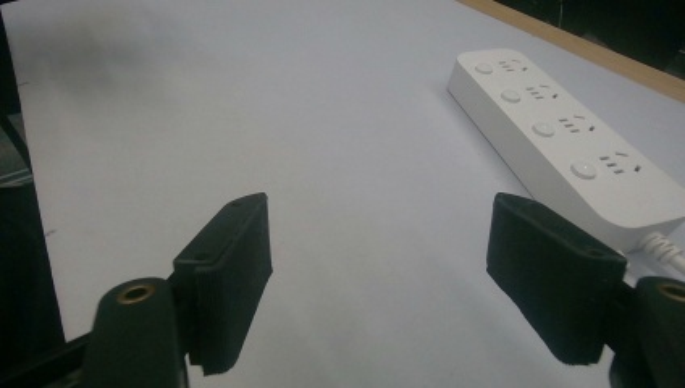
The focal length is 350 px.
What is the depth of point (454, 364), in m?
0.173
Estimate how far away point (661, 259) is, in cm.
19.6
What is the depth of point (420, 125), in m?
0.295
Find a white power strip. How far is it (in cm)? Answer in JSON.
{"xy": [579, 167], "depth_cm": 21.8}
